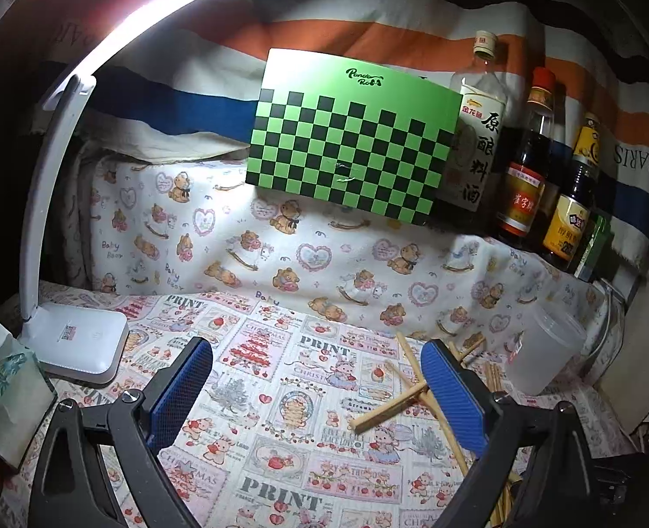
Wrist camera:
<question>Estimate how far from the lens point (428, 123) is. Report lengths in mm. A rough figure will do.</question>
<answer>approximately 191 millimetres</answer>
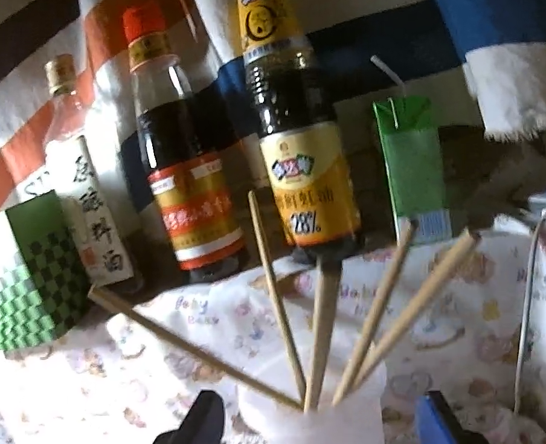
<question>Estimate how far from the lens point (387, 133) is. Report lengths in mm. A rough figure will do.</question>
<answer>approximately 237 millimetres</answer>
